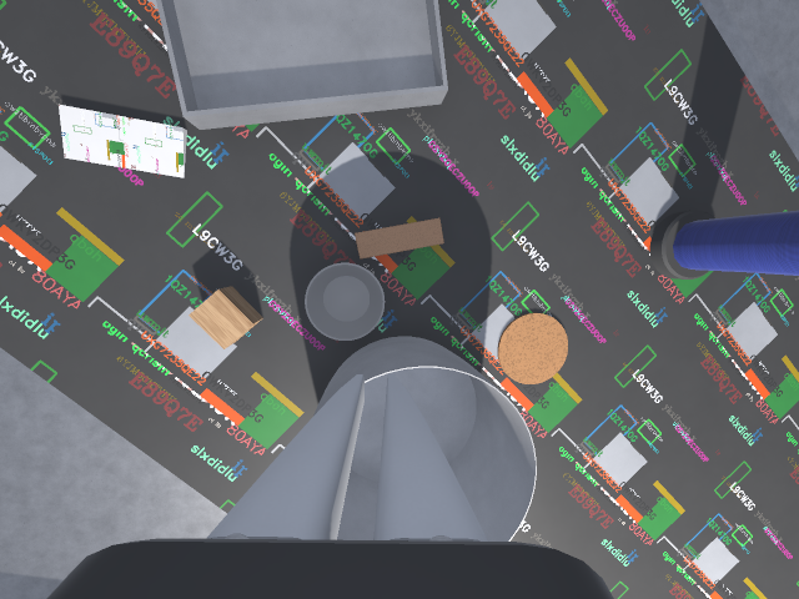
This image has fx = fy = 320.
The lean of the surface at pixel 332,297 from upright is 90 degrees.
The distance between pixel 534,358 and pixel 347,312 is 0.255 meters.
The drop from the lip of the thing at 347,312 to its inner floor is 0.030 meters.
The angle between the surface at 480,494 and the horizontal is 87 degrees.
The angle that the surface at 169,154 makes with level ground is 9 degrees.
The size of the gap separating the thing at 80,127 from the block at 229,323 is 0.127 meters.
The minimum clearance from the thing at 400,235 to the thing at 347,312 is 0.014 meters.
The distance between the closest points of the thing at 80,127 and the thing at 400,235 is 0.195 meters.
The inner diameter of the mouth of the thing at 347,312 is 0.084 meters.
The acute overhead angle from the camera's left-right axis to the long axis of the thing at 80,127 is 8 degrees.
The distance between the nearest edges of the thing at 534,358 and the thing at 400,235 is 0.139 meters.
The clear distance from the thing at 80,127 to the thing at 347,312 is 0.181 meters.
